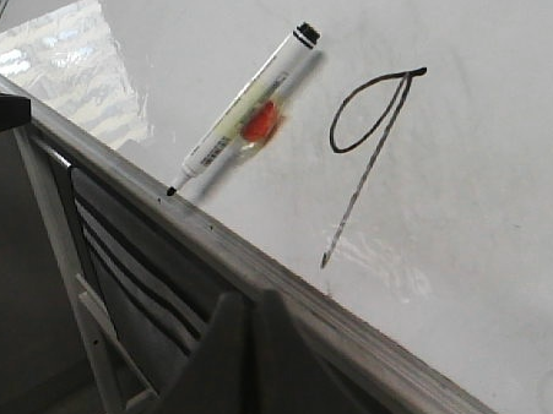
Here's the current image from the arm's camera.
At what distance from the camera does the spot at pixel (364, 207) appear in cm? Answer in JSON.
Answer:
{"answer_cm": 30.4}
How far from the camera would you say the spot at pixel (92, 120) is in cm? Answer in JSON.
Answer:
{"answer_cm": 53.9}
Measure how far the spot at pixel (331, 22) and the spot at pixel (364, 207) are from each other. Measure in cm. Answer in JSON.
Answer:
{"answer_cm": 12.2}
